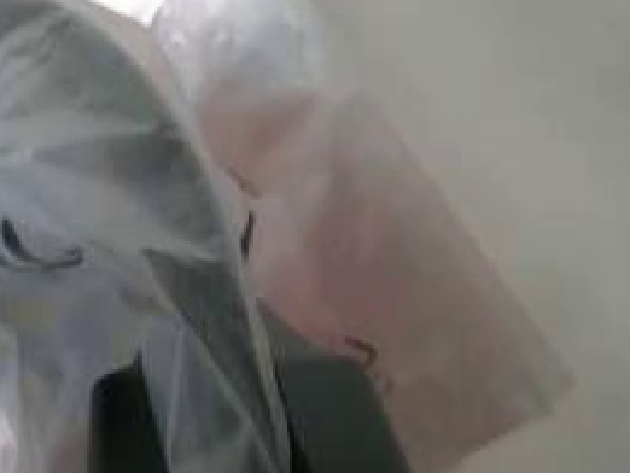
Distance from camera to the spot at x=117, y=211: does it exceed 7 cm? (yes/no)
Yes.
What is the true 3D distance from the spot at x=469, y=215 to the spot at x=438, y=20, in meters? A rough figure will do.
0.07
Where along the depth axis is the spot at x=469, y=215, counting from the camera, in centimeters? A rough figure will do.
41
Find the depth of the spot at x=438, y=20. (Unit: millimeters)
391
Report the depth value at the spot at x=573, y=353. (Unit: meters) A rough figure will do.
0.44
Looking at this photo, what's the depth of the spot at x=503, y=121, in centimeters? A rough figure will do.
41
